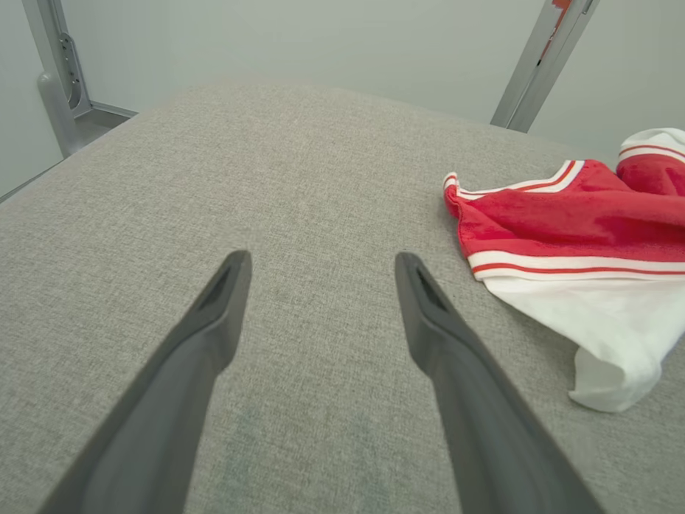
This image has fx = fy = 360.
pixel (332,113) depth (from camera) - 0.35 meters
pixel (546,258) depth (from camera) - 0.22 meters
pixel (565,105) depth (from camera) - 0.66 meters
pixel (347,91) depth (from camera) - 0.41 meters
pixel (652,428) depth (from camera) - 0.18 meters
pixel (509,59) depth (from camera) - 0.63 meters
